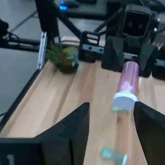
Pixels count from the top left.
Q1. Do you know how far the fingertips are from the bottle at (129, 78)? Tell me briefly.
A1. The straight-line distance between the gripper tips and the bottle at (129, 78) is 7.6 centimetres.

